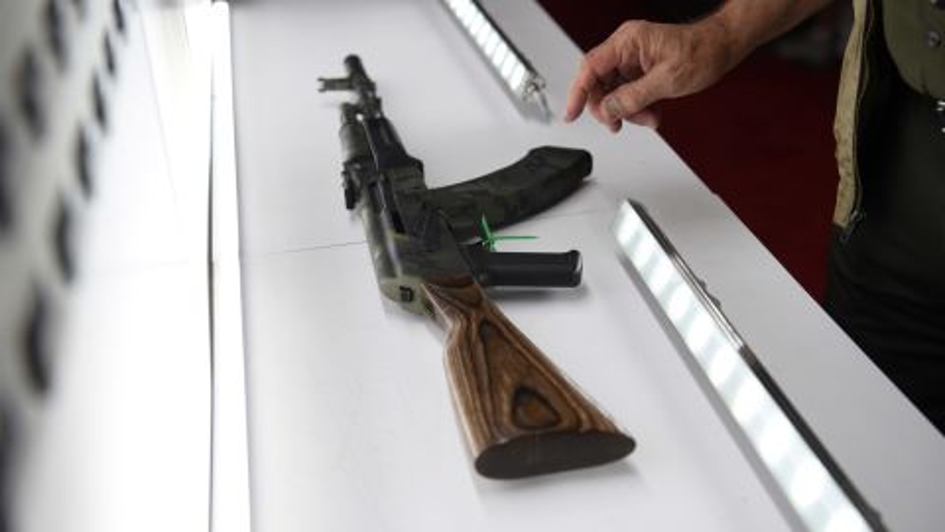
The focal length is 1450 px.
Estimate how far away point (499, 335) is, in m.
1.305
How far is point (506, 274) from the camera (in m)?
1.440
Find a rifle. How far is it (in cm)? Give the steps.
Pixel: (457, 276)
Edges: (355, 56), (567, 465)
Size in the image = √((567 - 355)² + (465 - 56)²) = 461 px
True size ≈ 45.0 cm
Distance = focal length · true size / size in the image = 1450 · 45.0 / 461 = 141.5 cm
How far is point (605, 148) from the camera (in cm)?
175.7
